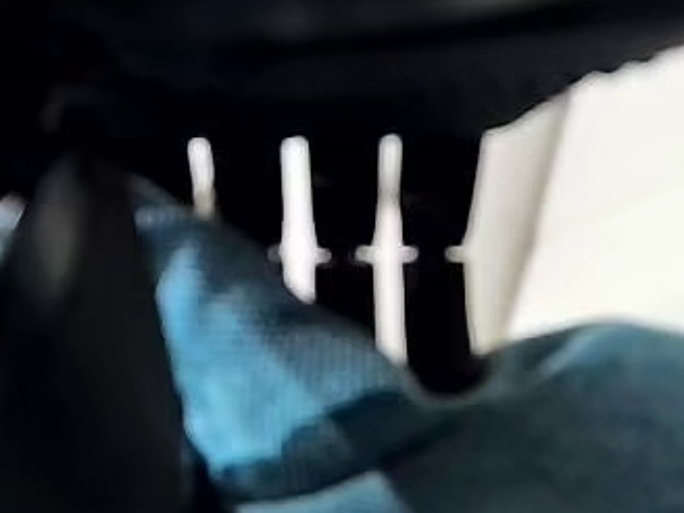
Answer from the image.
### What's the camera-distance offset of the point at (x=634, y=357) beyond the point at (x=165, y=426) in inches? Digits only.
1

### Distance from camera: which is greater, the point at (x=213, y=267) or the point at (x=78, y=336)?
point at (x=213, y=267)

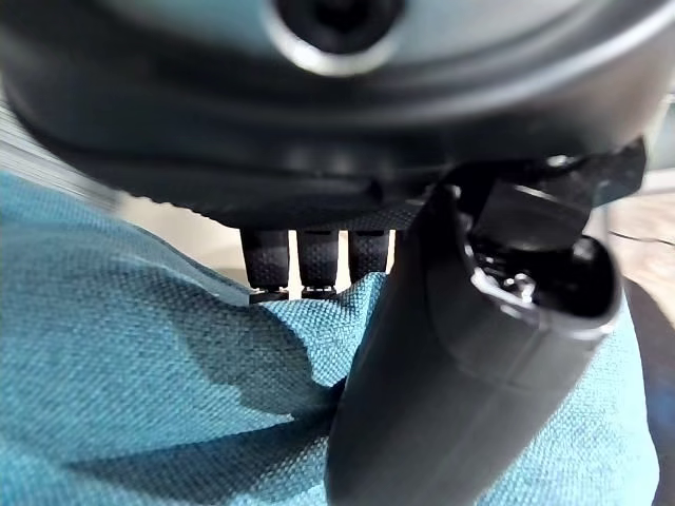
### What's the camera-distance offset of the point at (x=105, y=406) beyond the point at (x=397, y=137) in inches? Digits only.
1

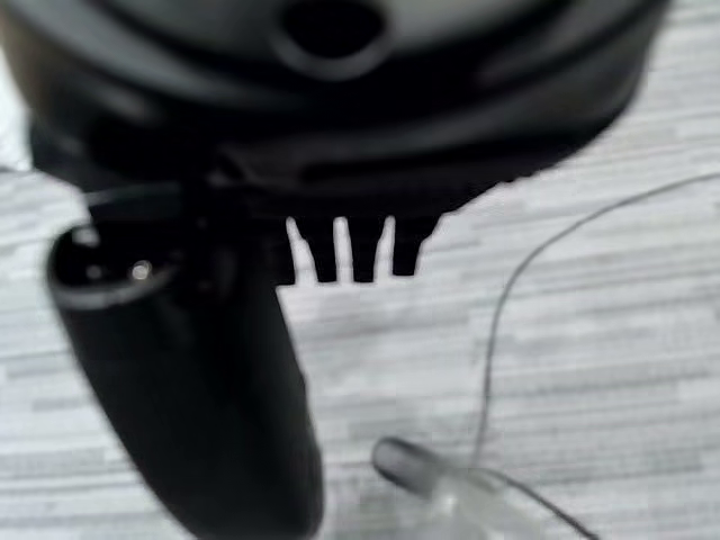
### What's the camera-distance offset of the point at (x=333, y=468) beyond the point at (x=99, y=275) in inches? Digits only.
22

